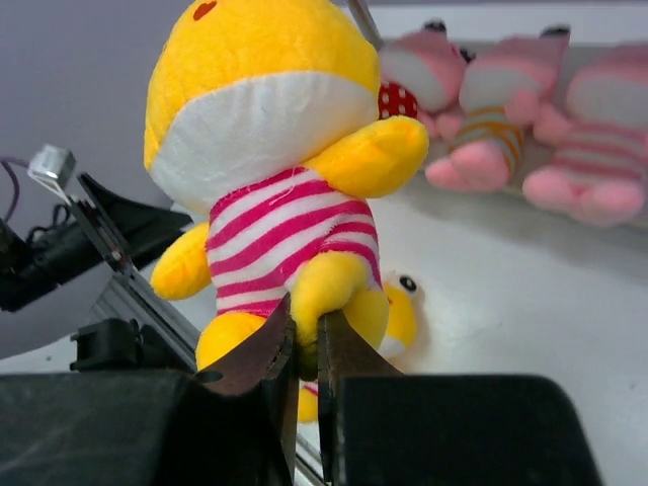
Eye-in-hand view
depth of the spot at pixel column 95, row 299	86 cm
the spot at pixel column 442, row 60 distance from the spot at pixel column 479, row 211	19 cm
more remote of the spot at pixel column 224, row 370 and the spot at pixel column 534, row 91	The spot at pixel column 534, row 91
